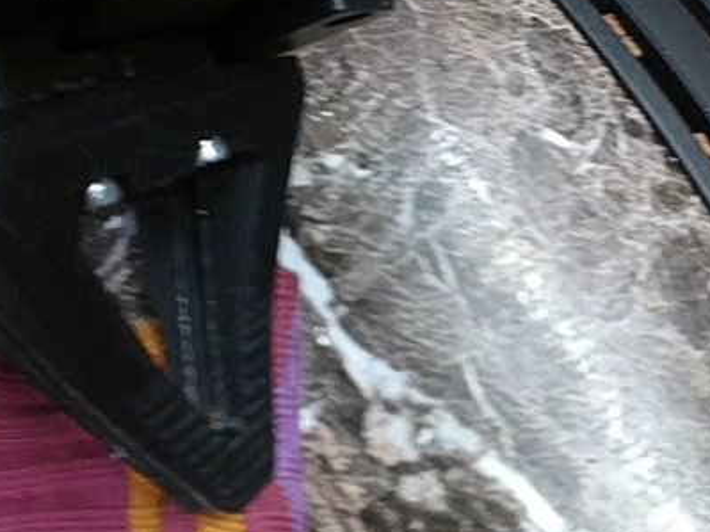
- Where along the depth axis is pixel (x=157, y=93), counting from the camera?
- About 7.5 cm.
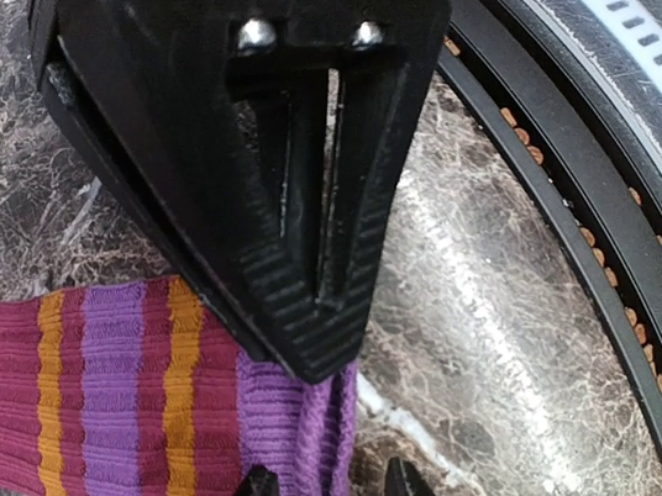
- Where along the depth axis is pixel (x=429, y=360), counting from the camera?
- About 11.9 cm.
